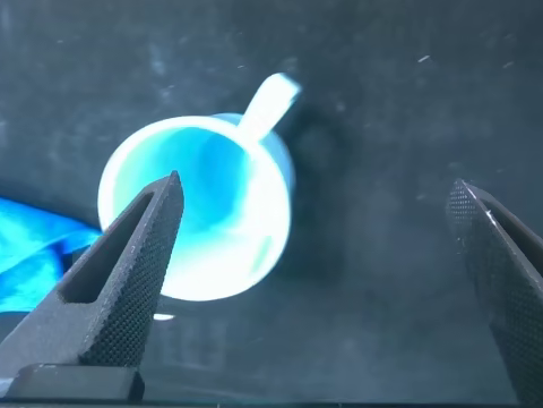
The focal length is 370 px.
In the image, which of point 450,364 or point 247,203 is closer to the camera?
point 247,203

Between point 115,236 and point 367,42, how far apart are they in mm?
181

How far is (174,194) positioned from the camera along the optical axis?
0.122m

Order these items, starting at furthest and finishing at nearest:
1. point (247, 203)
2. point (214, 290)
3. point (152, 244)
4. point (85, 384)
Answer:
1. point (247, 203)
2. point (214, 290)
3. point (152, 244)
4. point (85, 384)

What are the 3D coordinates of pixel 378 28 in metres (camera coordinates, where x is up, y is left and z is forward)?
(0.101, -0.062, 0.209)

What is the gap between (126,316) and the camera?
8.7 cm

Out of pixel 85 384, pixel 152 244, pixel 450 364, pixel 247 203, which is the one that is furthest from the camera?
pixel 450 364

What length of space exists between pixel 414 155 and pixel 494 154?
0.049 m

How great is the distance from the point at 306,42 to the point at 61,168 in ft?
0.594

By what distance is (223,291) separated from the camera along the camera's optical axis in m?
0.156

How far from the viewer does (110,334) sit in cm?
8.0

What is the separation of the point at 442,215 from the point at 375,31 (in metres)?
0.122

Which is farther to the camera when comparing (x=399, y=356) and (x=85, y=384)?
(x=399, y=356)

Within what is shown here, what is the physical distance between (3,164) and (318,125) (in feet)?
0.706

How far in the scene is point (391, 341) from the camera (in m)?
0.265

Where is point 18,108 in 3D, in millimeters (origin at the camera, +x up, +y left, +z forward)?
(62, 164, 245)

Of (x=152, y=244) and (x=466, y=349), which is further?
(x=466, y=349)

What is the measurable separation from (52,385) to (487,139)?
24.1cm

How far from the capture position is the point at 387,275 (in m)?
0.251

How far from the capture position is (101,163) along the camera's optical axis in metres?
0.250

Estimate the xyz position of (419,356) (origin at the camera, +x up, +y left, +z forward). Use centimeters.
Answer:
(-11.3, -11.0, 26.6)

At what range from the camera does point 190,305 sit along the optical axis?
0.904ft

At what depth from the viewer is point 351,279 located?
0.255m
